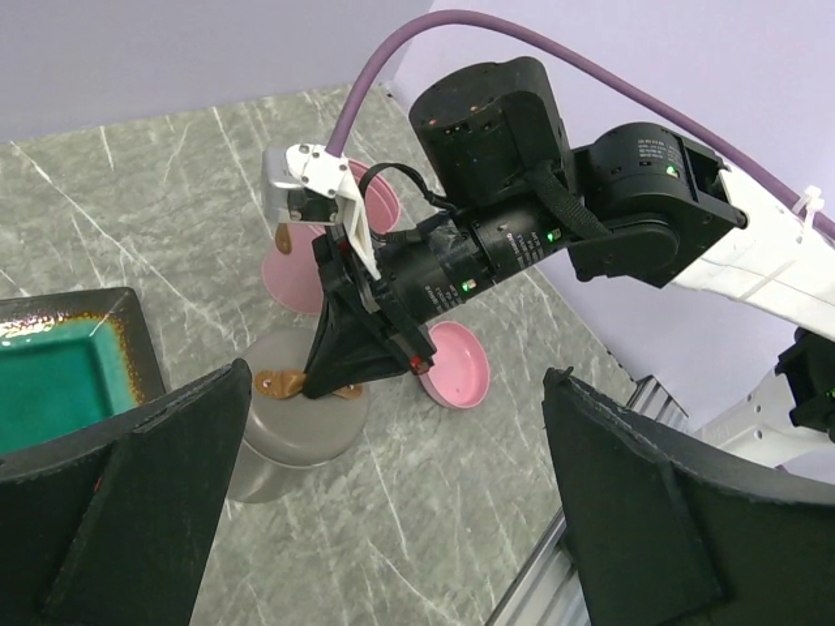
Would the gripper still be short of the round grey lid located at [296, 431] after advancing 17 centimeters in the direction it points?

No.

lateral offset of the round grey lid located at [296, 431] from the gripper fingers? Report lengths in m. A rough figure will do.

Left 0.08 meters.

